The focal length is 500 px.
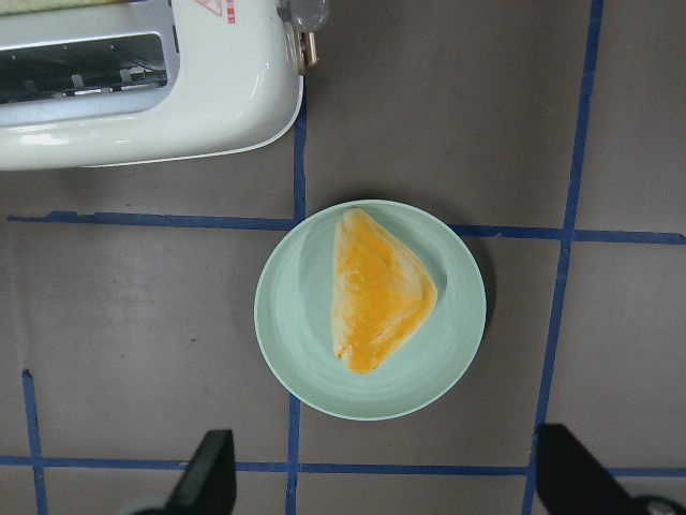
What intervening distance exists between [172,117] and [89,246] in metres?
0.227

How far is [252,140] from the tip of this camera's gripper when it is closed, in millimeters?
223

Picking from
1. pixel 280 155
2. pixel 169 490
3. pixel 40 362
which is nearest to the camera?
pixel 280 155

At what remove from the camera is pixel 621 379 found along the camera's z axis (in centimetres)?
47.4

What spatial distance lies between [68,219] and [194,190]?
112mm

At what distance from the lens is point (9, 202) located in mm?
419

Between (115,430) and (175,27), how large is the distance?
0.381m

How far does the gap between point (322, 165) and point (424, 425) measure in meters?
0.264

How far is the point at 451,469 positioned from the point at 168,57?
0.437 m

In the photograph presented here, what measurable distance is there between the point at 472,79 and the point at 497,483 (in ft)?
1.265

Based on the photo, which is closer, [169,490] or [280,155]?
[280,155]

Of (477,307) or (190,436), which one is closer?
(477,307)

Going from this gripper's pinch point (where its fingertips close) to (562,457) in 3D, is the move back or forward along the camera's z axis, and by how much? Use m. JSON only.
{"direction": "back", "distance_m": 0.031}

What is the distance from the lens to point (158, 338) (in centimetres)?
45.0

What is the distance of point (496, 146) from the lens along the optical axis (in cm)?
42.3

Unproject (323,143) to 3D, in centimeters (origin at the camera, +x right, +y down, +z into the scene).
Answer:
(-2.2, -9.4, 41.8)

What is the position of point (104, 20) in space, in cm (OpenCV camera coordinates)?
(-12.3, -11.7, 24.8)

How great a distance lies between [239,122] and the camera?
0.875ft

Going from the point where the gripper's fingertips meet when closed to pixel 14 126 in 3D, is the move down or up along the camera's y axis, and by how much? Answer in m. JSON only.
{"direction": "up", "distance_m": 0.127}

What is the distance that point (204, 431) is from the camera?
1.546ft

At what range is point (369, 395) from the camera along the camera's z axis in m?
0.456

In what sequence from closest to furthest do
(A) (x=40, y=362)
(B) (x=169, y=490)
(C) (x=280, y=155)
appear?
1. (C) (x=280, y=155)
2. (A) (x=40, y=362)
3. (B) (x=169, y=490)

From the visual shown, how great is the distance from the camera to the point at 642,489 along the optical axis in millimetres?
502

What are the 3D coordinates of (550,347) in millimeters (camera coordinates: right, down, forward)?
(188, 87, 464)

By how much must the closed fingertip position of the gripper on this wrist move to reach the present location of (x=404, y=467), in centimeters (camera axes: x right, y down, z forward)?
(4.3, 14.9, 32.7)

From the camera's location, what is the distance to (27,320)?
44.2cm

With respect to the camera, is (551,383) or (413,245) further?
(551,383)
